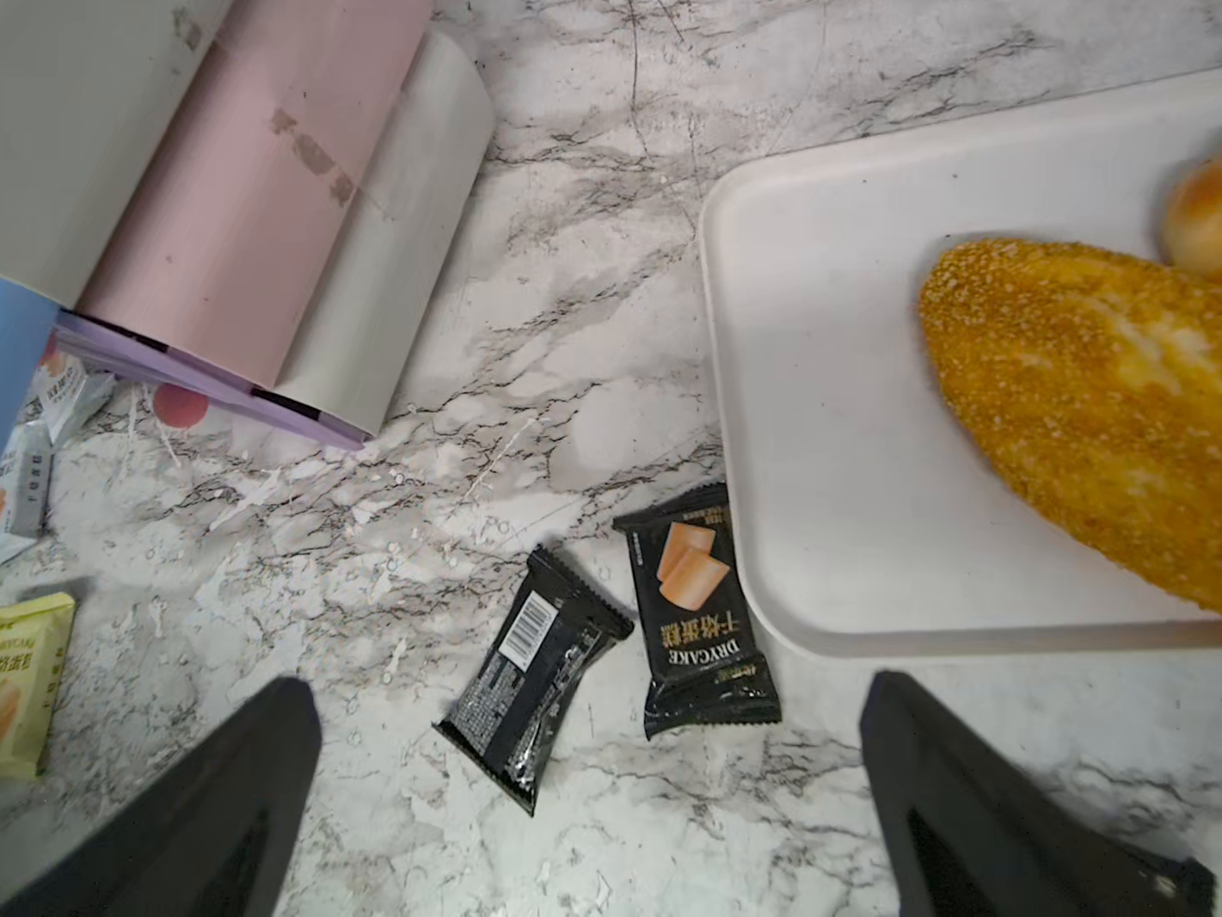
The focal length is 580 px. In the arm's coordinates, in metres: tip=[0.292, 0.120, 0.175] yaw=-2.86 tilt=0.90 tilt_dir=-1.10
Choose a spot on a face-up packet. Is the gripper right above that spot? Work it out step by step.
Face-up packet: at (703, 625)
Going straight down, the gripper lands at: (677, 683)
Gap right in the image ≈ 0.012 m
Gap up in the image ≈ 0.020 m
Image right, in the arm's axes = (cos(yaw), sin(yaw)) = (cos(-2.86), sin(-2.86)) = (-0.961, -0.278)
Image up, in the arm's axes = (-sin(yaw), cos(yaw)) = (0.278, -0.961)
Move = gap right × image right + gap up × image up = 0.012 × (-0.961, -0.278) + 0.020 × (0.278, -0.961) = (-0.006, -0.023) m
New position = tip + move = (0.292, 0.120) + (-0.006, -0.023) = (0.286, 0.097) m
Distance to move = √((-0.006)² + (-0.023)²) = 0.024 m
Lined up (within 0.02 m)? 0.024 ≥ 0.02, so no
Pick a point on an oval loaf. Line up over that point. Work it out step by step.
Oval loaf: at (1177, 440)
Going straight down, the gripper lands at: (677, 683)
Gap right in the image ≈ 0.160 m
Gap up in the image ≈ 0.067 m
Image right, in the arm's axes = (cos(yaw), sin(yaw)) = (cos(-2.86), sin(-2.86)) = (-0.961, -0.278)
Image up, in the arm's axes = (-sin(yaw), cos(yaw)) = (0.278, -0.961)
Move = gap right × image right + gap up × image up = 0.160 × (-0.961, -0.278) + 0.067 × (0.278, -0.961) = (-0.135, -0.109) m
New position = tip + move = (0.292, 0.120) + (-0.135, -0.109) = (0.157, 0.011) m
Distance to move = √((-0.135)² + (-0.109)²) = 0.174 m
Lined up to begin with (within 0.02 m)? 0.174 ≥ 0.02, so no
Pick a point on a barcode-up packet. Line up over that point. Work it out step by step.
Barcode-up packet: at (534, 681)
Going straight down, the gripper lands at: (677, 683)
Gap right in the image ≈ -0.059 m
Gap up in the image ≈ 0.000 m
Image right, in the arm's axes = (cos(yaw), sin(yaw)) = (cos(-2.86), sin(-2.86)) = (-0.961, -0.278)
Image up, in the arm's axes = (-sin(yaw), cos(yaw)) = (0.278, -0.961)
Move = gap right × image right + gap up × image up = -0.059 × (-0.961, -0.278) + 0.000 × (0.278, -0.961) = (0.057, 0.016) m
New position = tip + move = (0.292, 0.120) + (0.057, 0.016) = (0.349, 0.136) m
Distance to move = √(0.057² + 0.016²) = 0.059 m
Lined up to begin with (within 0.02 m)? 0.059 ≥ 0.02, so no
